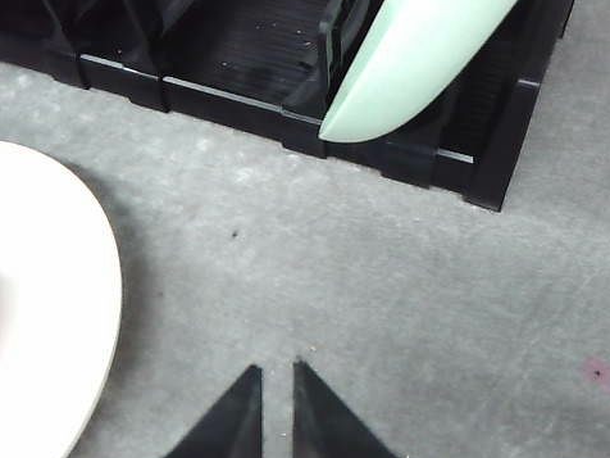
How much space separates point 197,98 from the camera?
0.291m

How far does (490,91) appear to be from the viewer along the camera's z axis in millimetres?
265

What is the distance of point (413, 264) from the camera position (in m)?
0.252

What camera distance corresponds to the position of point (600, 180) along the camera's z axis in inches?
10.25

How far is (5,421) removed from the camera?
234mm

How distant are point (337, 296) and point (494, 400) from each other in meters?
0.072

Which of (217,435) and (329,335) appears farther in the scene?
(329,335)

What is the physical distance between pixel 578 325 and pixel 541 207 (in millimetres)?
54

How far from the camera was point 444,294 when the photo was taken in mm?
244

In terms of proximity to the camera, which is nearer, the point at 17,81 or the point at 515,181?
the point at 515,181

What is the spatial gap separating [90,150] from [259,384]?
0.752 ft

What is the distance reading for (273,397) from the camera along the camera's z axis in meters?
0.232

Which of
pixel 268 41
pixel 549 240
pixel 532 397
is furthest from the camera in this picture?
pixel 268 41

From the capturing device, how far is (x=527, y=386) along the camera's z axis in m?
0.223

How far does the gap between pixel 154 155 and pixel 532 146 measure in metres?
0.183

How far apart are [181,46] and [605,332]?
0.784 ft

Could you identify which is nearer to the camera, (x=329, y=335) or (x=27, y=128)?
(x=329, y=335)

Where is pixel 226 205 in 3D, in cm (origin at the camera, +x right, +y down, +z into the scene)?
(-3.8, -1.1, 27.7)

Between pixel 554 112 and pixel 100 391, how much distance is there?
241 millimetres

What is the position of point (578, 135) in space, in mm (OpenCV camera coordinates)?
(124, -42, 272)

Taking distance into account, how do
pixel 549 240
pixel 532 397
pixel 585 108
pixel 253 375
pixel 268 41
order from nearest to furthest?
pixel 253 375 < pixel 532 397 < pixel 549 240 < pixel 585 108 < pixel 268 41

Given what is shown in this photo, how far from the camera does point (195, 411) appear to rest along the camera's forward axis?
0.233 metres

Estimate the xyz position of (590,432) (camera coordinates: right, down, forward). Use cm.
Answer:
(10.2, 7.3, 21.3)
